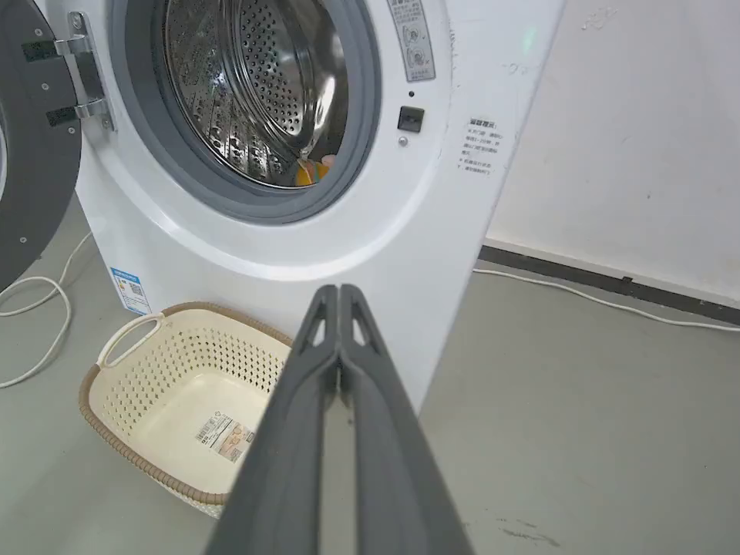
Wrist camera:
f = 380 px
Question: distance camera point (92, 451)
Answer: 0.535 meters.

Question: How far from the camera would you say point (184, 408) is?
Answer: 0.607 meters.

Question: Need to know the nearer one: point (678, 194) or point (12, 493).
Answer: Point (12, 493).

